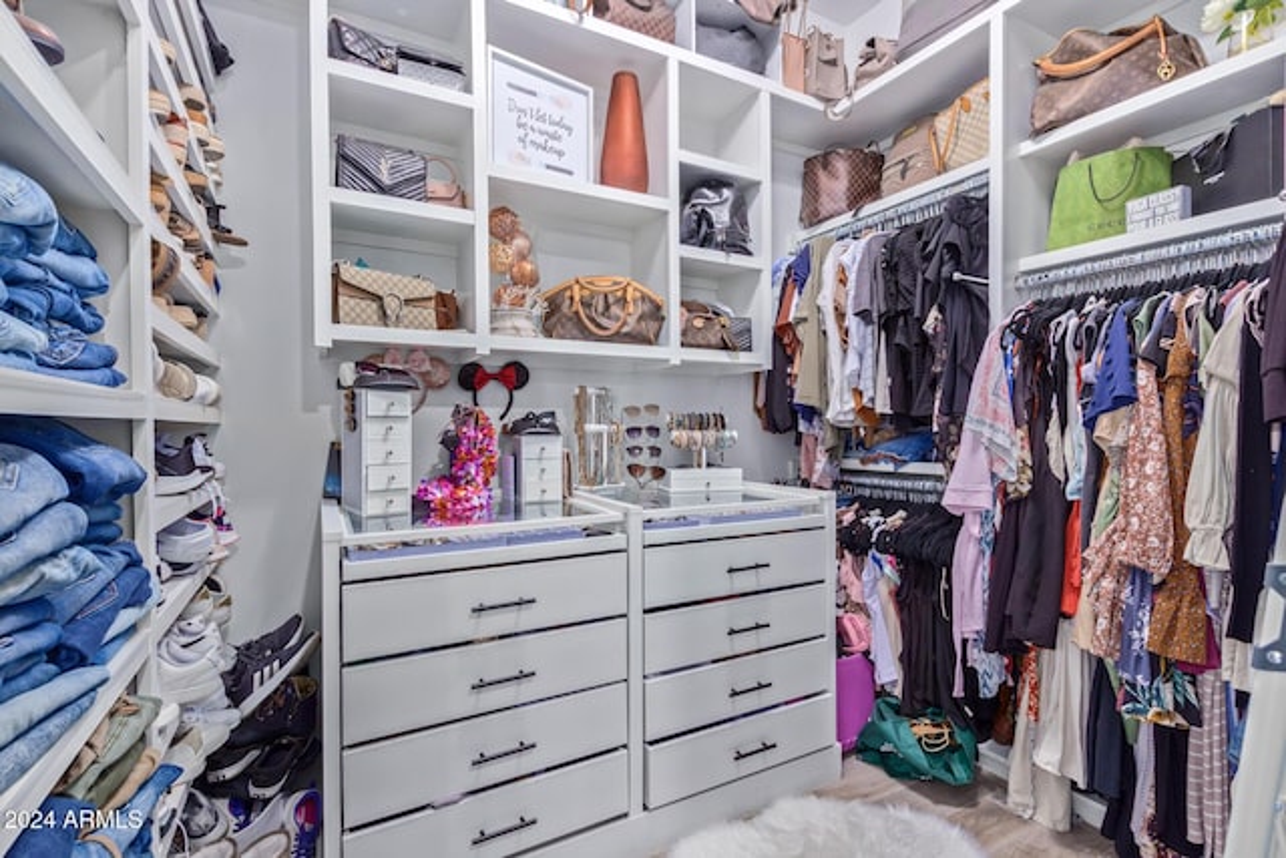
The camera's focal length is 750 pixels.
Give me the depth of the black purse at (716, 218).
~2.32 m
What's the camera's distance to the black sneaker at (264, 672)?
~1.70 m
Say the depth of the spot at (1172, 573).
~1.54 m
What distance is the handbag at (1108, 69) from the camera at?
~1.81 m
